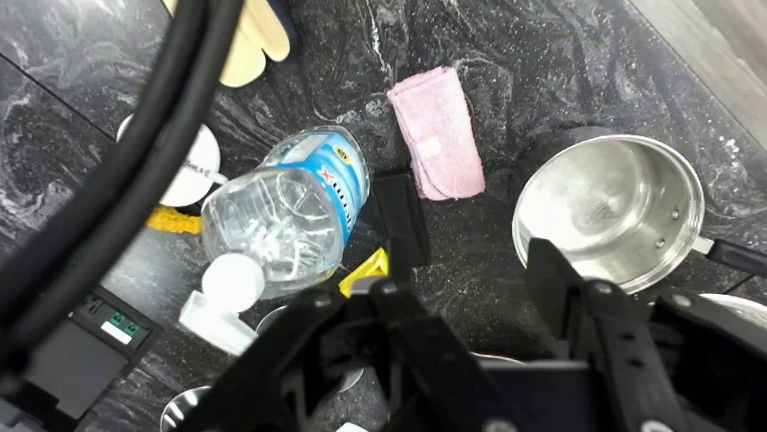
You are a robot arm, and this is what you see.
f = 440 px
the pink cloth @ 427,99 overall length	15 cm
